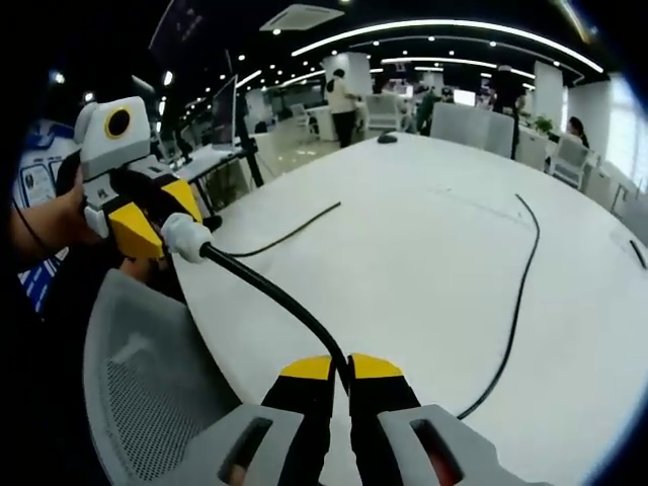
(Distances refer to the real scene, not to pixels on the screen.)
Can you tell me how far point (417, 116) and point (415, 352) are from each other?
289.6 cm

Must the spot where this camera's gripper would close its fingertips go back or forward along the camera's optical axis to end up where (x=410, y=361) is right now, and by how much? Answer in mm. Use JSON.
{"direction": "forward", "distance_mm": 84}

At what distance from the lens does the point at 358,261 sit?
13.49 inches

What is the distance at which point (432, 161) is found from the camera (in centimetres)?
65.3

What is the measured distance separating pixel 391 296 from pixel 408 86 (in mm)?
3884

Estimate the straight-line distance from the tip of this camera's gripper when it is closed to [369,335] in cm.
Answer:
13.2

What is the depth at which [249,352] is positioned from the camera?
244mm

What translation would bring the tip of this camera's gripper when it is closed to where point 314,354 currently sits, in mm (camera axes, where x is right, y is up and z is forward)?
(-27, -61, 110)

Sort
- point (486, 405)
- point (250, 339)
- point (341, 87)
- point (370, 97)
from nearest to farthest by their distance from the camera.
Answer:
1. point (486, 405)
2. point (250, 339)
3. point (370, 97)
4. point (341, 87)

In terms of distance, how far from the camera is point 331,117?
334.5 cm

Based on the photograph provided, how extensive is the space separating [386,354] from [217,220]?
51.3 cm

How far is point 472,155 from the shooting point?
2.283 ft

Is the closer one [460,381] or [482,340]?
[460,381]

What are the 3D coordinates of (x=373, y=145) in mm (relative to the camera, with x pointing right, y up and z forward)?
(174, 475, 861)

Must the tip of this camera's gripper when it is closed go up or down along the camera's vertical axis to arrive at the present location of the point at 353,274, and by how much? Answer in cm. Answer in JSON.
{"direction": "up", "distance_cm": 2.7}

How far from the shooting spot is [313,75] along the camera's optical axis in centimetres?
440.7

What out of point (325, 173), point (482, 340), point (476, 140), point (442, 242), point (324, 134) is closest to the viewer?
point (482, 340)

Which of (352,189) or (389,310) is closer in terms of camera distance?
(389,310)

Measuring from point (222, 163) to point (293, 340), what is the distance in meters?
0.535

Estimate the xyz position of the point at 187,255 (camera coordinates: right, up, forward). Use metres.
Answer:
(-0.079, -0.002, 0.096)

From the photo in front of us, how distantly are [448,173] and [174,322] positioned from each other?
0.768 meters

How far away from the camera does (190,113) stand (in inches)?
145.90

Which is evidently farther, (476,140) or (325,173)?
(476,140)

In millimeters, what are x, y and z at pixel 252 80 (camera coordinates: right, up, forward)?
(-2158, 4554, 4026)

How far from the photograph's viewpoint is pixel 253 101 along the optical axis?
4.172m

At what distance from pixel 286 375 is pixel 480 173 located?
2.489ft

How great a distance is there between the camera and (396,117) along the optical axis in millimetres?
2450
